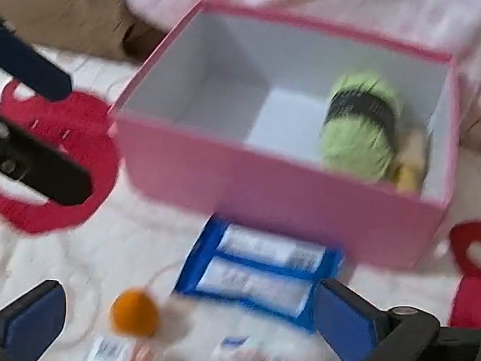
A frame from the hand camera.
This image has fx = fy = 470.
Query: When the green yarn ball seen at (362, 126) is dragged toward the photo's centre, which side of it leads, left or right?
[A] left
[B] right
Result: A
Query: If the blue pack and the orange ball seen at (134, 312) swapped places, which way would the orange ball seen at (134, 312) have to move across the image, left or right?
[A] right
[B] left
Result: A
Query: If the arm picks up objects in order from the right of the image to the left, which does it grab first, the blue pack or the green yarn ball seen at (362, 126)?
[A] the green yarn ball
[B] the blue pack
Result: A
